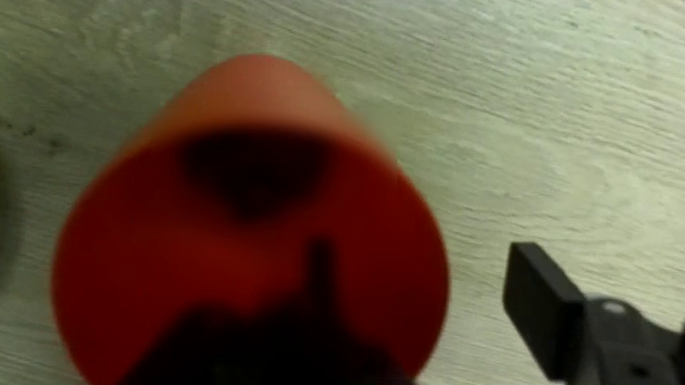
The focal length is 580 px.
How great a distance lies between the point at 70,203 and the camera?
23.8 cm

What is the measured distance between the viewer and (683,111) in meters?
0.26

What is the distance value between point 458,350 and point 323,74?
154 millimetres

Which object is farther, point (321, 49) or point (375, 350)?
point (321, 49)

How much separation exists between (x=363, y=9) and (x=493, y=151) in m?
0.08

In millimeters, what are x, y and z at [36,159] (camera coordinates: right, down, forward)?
(-124, -14, 229)

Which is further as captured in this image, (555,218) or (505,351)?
(505,351)

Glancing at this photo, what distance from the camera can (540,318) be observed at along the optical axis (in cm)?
14.5

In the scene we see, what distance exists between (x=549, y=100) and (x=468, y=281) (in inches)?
3.51

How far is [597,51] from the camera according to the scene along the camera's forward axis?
0.24m

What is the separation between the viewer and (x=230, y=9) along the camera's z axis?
8.57 inches

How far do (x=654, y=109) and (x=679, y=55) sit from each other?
0.074ft

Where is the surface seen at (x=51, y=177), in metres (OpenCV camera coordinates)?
(-0.119, -0.006, 0.233)

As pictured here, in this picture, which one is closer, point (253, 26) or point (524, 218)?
point (253, 26)

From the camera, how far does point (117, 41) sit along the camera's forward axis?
21.7 centimetres

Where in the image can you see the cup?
[260, 92]

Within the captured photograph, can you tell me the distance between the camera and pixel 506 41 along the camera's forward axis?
23.6 centimetres

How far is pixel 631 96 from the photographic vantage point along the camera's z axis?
0.25m
